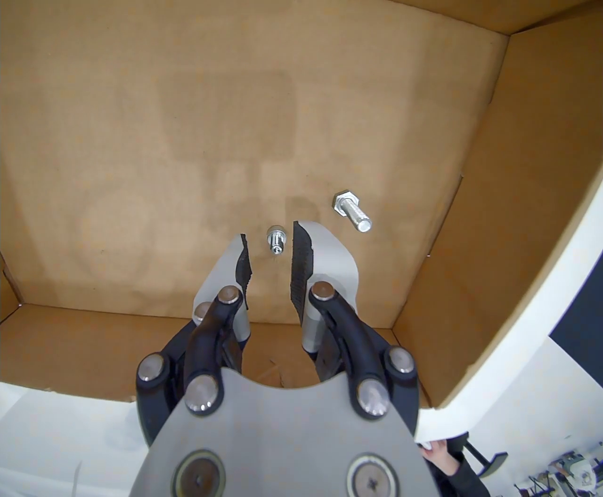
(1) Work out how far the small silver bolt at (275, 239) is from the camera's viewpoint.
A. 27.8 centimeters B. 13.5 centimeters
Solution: B.
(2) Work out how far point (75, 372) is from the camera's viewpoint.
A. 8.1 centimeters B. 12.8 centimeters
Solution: B.
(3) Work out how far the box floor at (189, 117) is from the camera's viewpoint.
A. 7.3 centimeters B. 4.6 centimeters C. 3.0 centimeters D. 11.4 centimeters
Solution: D.
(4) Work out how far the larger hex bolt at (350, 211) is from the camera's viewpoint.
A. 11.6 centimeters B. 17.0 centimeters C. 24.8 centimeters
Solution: A.
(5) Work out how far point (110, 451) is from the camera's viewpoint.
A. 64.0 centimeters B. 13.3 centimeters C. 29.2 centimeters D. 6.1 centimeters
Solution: C.
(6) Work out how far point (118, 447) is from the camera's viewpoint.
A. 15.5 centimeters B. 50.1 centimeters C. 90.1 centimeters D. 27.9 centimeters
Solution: D.
